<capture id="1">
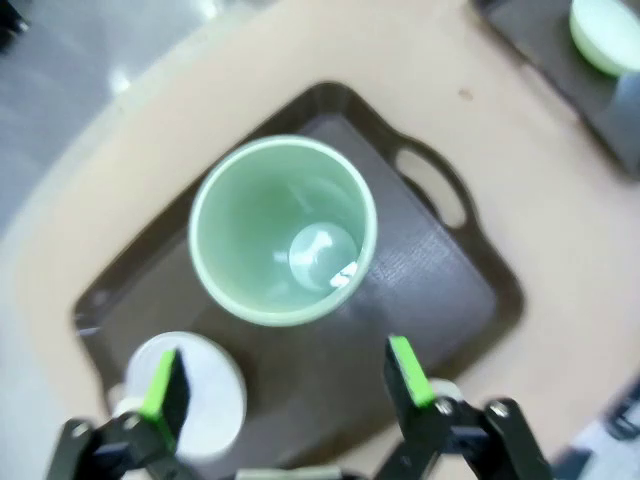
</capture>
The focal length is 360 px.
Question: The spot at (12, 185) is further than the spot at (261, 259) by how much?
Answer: Roughly 1.325 m farther from the camera.

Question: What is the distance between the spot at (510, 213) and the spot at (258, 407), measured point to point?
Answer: Approximately 0.296 m.

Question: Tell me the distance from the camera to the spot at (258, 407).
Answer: Estimated at 0.317 m.

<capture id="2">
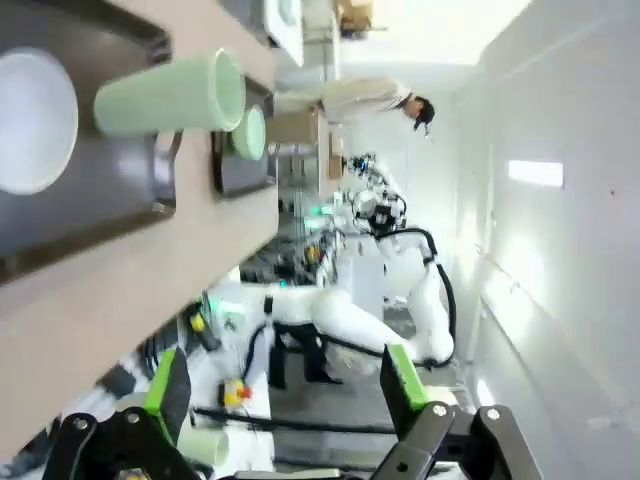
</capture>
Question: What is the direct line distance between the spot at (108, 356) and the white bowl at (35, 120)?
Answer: Roughly 0.285 m.

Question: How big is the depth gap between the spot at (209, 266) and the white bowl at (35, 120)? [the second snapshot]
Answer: 0.436 m more distance.

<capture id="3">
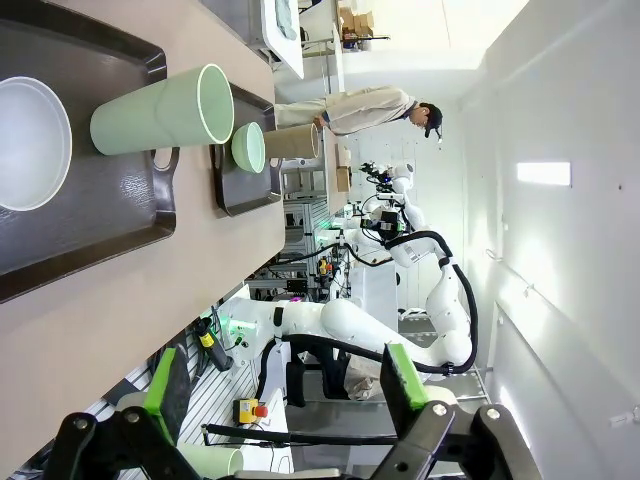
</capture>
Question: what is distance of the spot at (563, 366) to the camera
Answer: Its depth is about 2.233 m.

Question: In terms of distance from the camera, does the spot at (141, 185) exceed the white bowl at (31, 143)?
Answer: yes

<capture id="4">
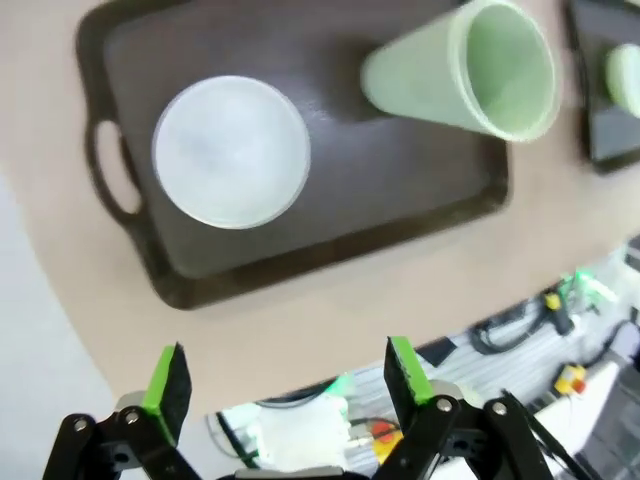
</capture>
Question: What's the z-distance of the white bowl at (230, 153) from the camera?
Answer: The camera is 0.300 m from the white bowl at (230, 153).

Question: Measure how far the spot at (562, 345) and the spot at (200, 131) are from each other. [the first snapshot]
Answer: I'd say 0.424 m.

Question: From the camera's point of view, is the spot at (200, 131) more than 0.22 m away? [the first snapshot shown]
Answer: yes

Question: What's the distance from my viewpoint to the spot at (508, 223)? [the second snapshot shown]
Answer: Depth: 3.244 m.

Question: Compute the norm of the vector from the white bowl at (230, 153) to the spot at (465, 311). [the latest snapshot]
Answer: 0.348 m or so.

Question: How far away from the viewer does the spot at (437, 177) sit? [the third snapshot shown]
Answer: 4.942 m or so.

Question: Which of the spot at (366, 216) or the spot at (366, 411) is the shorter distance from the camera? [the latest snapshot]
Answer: the spot at (366, 216)

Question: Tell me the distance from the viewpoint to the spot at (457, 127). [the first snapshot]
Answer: It's 0.316 m away.

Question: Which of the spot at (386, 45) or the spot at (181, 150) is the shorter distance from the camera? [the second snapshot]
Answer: The nearer one is the spot at (181, 150).

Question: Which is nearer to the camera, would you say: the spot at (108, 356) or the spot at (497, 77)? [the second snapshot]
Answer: Closer: the spot at (108, 356)

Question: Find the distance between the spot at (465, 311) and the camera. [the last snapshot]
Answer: That's 0.443 m.

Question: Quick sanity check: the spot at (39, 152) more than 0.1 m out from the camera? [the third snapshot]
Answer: yes

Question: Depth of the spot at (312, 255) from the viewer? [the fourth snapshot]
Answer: Approximately 0.349 m.

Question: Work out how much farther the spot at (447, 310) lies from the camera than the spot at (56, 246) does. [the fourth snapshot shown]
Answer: It's 0.135 m farther away.

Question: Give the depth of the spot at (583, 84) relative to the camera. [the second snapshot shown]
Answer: It's roughly 1.749 m from the lens.

